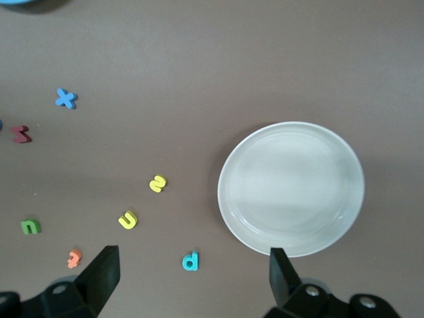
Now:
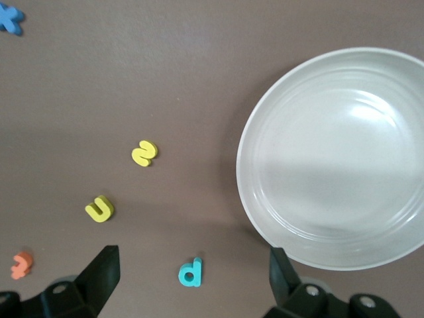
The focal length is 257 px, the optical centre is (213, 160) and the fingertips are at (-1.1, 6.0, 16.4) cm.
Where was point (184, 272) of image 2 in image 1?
[186, 261]
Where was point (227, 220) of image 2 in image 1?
[215, 225]
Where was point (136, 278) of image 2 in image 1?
[153, 266]
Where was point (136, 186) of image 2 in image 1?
[153, 205]
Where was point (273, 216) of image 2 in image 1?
[244, 223]
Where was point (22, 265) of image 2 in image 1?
[74, 258]
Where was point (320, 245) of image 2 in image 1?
[275, 241]
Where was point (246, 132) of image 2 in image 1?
[223, 173]
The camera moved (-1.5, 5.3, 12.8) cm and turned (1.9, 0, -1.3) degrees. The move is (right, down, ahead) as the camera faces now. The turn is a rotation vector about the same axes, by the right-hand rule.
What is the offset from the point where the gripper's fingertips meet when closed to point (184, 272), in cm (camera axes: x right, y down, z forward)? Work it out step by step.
Match in image 1: (186, 261)
Lens distortion: small
With the camera's turn undone = (186, 261) rotated by (-1.9, 0, 1.3) degrees = (183, 270)
Shift in y = 270 - 272 = -2 px, too small to triangulate
Estimated depth ~ 27.7 cm
Right of the camera ~ -3.1 cm
Down from the camera ~ 12.3 cm
From the fingertips = (right, down, depth) - fingertips = (-3.1, 12.3, 27.7) - (-1.1, 6.0, 16.4) = (-2.0, 6.3, 11.3) cm
Between the fingers? no
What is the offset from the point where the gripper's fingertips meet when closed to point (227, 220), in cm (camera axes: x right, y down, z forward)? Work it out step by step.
Match in image 1: (215, 225)
Lens distortion: small
With the camera's turn undone = (215, 225) rotated by (-1.9, 0, 1.3) degrees = (213, 234)
Shift in x = 213 - 227 = -14 px
Pixels from centre = 213 - 213 = 0 px
Depth = (focal length * move right - pixels from centre * move ahead) / shift = (257 * (-1.5) - 0 * 12.8) / (-14) = (-385.5 - 0) / (-14) = -385.5 / (-14) = 27.5 cm
Right of the camera = (x - centre x) * depth / focal length = (227 - 213) * 27.5 / 257 = 1.5 cm
Down from the camera = (y - centre y) * depth / focal length = (220 - 160) * 27.5 / 257 = 6.4 cm
From the fingertips = (right, down, depth) - fingertips = (1.5, 6.4, 27.5) - (-1.1, 6.0, 16.4) = (2.6, 0.4, 11.1) cm
Between the fingers? no
